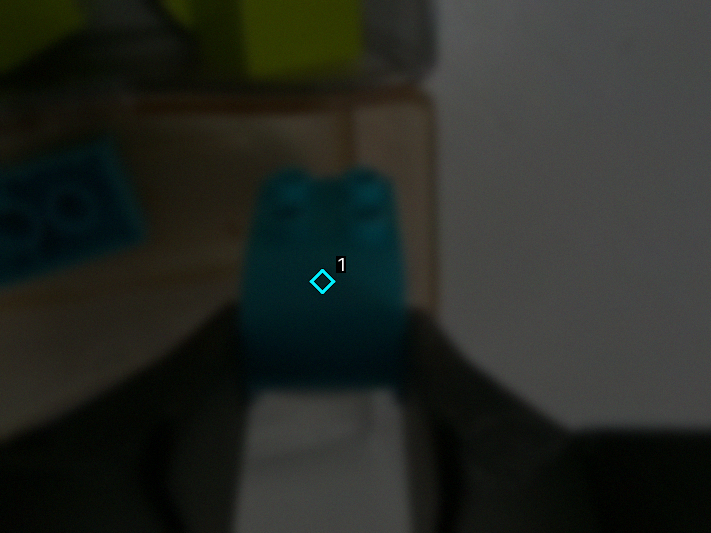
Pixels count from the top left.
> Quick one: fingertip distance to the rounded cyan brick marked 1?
2.3 centimetres from the fingertips.
